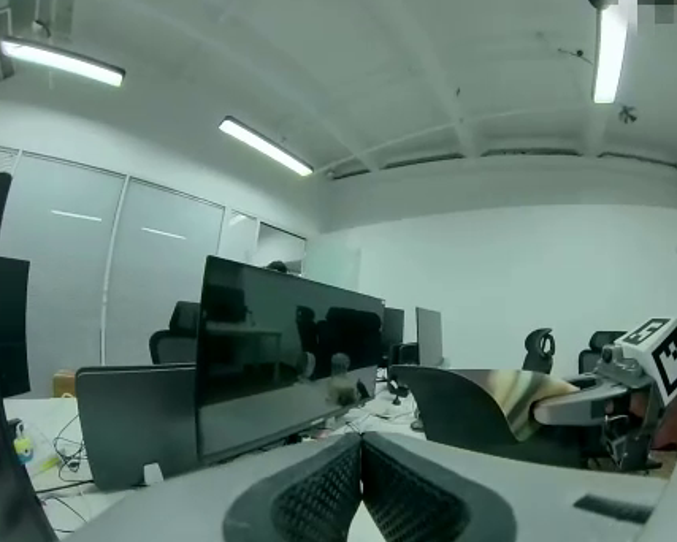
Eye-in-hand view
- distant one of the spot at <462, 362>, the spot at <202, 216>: The spot at <202, 216>
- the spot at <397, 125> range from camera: 294 cm
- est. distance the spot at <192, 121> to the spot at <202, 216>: 121 cm
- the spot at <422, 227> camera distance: 309 cm
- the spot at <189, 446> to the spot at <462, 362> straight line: 269 cm
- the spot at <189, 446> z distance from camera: 39 cm
